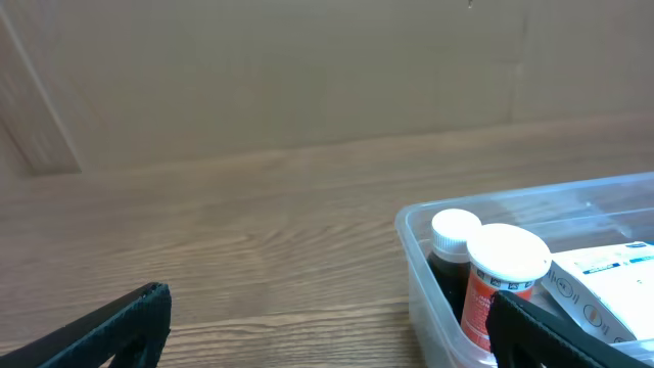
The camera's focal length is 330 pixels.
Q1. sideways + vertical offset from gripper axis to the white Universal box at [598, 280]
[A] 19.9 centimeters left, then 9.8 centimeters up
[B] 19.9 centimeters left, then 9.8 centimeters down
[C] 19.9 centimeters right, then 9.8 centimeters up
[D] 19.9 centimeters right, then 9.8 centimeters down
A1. D

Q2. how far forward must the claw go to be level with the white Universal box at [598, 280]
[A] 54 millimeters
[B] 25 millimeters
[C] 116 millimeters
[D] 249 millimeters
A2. C

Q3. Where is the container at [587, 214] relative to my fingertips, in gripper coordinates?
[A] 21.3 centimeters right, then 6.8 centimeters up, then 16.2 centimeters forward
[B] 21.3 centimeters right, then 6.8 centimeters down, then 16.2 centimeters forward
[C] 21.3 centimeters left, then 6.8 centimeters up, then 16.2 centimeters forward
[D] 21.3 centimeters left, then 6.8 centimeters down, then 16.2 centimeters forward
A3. B

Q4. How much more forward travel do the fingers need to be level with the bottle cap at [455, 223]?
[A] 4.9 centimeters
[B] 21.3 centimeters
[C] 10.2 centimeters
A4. C

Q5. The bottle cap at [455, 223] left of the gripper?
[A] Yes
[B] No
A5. B

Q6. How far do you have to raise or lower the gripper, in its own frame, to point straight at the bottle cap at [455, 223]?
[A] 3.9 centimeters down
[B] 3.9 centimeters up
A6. A

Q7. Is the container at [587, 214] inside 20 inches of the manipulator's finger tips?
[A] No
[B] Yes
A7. B

